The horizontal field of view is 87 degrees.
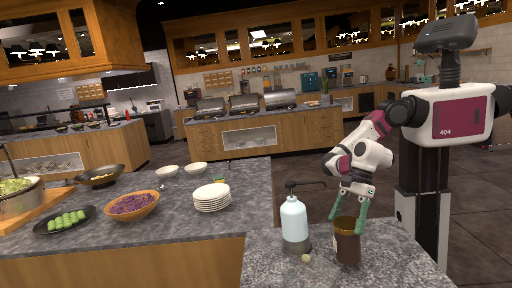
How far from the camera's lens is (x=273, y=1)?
6675 mm

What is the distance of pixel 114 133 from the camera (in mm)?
4587

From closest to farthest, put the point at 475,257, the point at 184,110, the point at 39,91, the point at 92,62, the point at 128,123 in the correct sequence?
1. the point at 475,257
2. the point at 92,62
3. the point at 128,123
4. the point at 184,110
5. the point at 39,91

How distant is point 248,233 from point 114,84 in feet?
23.781

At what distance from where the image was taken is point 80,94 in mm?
7248

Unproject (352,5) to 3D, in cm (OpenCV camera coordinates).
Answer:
(236.9, -340.0, 661.1)

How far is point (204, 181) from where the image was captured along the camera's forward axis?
183.7 centimetres

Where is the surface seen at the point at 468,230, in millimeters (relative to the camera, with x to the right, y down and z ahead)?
(1763, 718, 2234)

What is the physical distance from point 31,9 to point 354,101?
6.364 meters

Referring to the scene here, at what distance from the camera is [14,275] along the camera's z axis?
4.270 feet

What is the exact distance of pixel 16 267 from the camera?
1.289 metres

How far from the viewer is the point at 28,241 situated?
53.35 inches

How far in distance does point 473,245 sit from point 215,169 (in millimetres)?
2057

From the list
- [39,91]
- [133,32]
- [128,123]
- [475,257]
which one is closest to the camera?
[475,257]

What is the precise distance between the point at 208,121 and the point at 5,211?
307.6 cm

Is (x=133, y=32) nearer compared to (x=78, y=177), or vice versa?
(x=78, y=177)

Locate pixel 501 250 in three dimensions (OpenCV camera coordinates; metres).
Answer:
(1.801, 0.781, 1.975)

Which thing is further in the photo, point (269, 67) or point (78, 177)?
point (269, 67)

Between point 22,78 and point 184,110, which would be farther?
point 184,110

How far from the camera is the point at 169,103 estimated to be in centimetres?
740.6

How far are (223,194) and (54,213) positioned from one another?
104.3cm

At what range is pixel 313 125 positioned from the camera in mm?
4415

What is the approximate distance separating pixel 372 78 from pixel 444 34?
6776 mm
